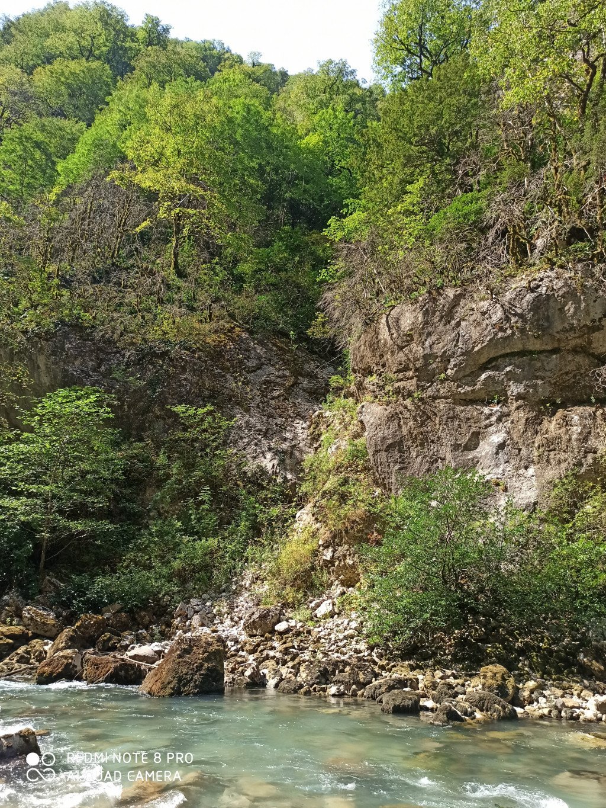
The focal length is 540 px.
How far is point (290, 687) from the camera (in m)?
7.887
